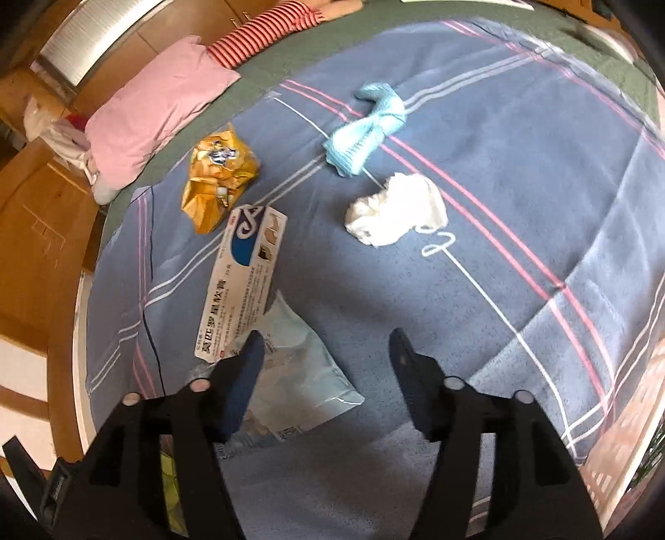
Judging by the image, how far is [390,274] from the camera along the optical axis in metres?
0.162

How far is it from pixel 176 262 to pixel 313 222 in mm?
178

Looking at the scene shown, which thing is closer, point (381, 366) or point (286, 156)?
point (381, 366)

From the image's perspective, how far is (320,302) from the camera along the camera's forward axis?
0.173 metres

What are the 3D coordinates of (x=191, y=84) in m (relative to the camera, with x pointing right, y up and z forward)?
(-0.373, 0.504, 0.480)

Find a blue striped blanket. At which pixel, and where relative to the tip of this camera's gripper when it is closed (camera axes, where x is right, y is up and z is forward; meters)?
(457, 312), offset (0.074, 0.012, 0.006)

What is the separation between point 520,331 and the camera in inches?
4.48

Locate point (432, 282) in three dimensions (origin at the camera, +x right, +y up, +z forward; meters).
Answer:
(0.063, -0.008, 0.148)

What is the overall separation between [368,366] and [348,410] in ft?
0.099

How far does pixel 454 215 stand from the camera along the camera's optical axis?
0.519 ft

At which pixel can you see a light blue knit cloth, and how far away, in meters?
[366,128], 0.197 meters

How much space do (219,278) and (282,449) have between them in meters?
0.137

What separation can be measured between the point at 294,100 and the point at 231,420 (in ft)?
1.258

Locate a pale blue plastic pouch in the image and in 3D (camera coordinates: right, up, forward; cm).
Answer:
(299, 374), at (-1.8, -6.4, 14.8)

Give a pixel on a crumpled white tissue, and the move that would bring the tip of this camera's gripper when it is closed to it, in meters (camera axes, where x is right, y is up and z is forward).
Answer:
(395, 207), offset (0.039, 0.075, 0.020)

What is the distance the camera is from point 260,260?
0.634 ft

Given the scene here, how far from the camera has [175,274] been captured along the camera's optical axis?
254 millimetres

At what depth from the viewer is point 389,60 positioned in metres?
0.275

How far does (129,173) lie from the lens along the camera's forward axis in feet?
1.670

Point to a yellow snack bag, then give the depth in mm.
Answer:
(218, 175), 208 mm

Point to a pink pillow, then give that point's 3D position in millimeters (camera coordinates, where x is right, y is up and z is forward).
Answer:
(153, 121), at (-466, 395, 471)

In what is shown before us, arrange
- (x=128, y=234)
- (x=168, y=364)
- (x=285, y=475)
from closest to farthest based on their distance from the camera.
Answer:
(x=285, y=475) → (x=168, y=364) → (x=128, y=234)

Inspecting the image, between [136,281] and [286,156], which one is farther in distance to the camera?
[136,281]
